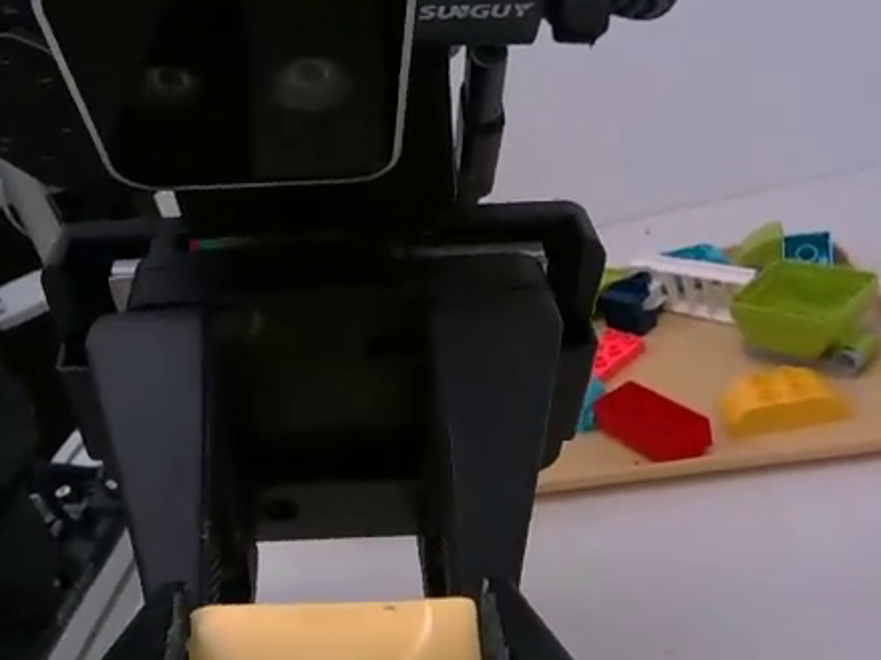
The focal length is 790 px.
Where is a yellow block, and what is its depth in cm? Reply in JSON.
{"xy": [783, 399], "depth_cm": 44.7}
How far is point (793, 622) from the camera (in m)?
0.35
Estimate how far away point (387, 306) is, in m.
0.13
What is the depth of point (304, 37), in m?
0.10
